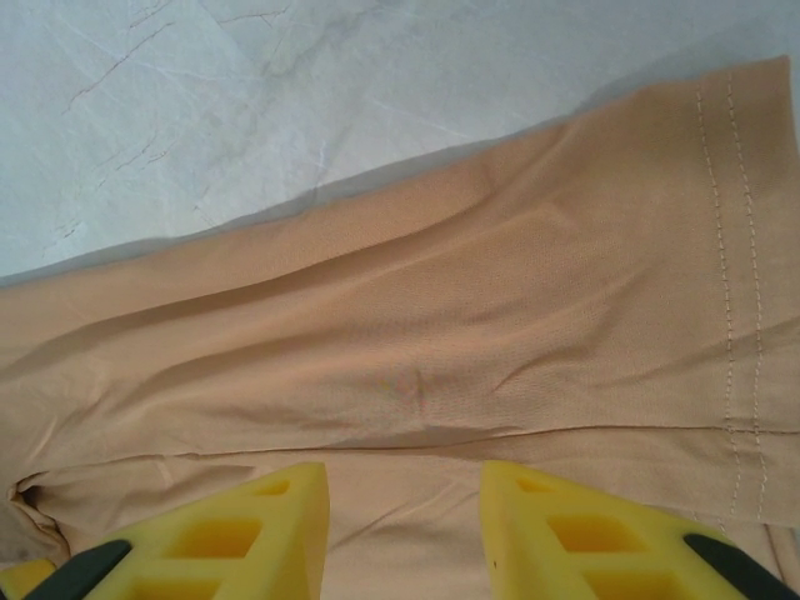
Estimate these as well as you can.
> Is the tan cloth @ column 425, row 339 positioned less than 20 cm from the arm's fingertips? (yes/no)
Yes
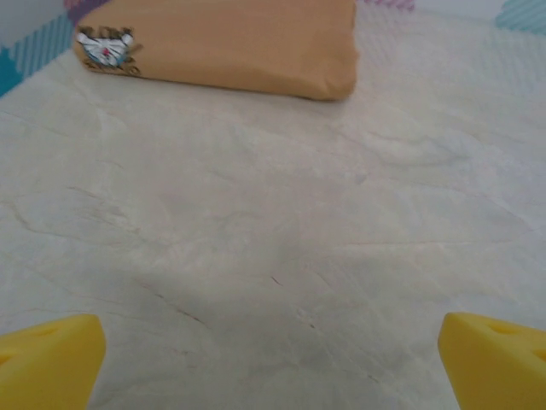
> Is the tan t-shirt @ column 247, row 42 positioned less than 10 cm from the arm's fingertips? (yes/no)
No
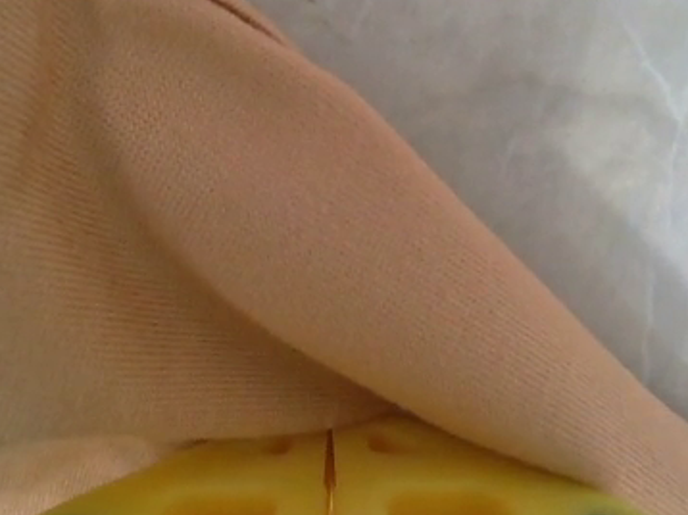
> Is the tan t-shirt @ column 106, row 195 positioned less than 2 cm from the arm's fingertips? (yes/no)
No
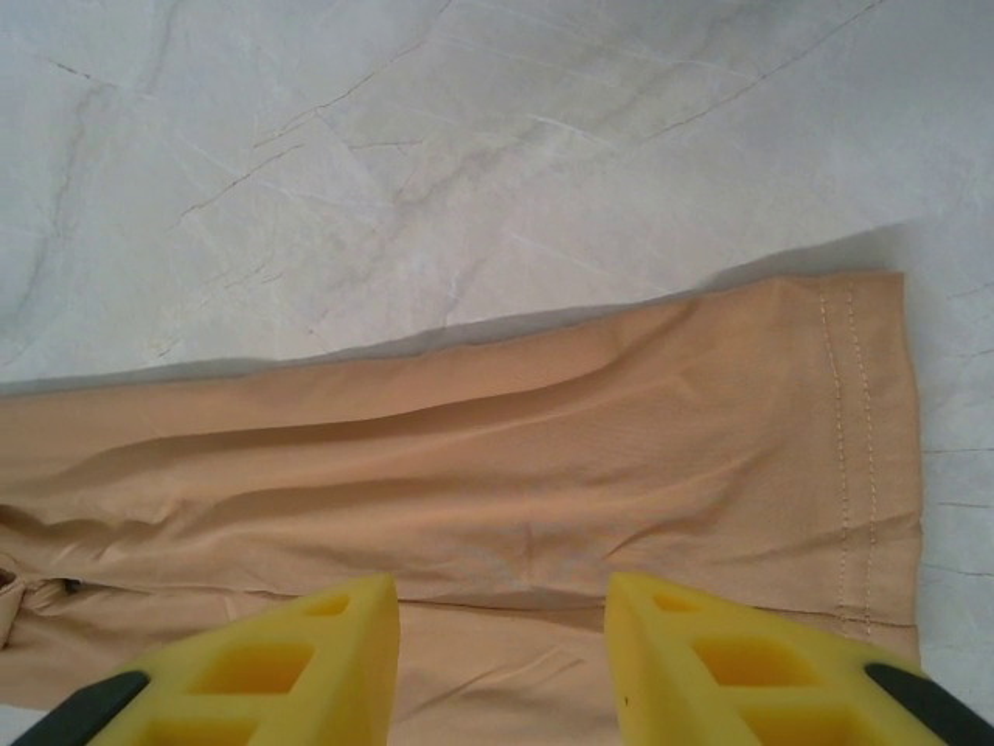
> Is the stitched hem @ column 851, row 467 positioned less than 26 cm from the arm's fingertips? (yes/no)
Yes
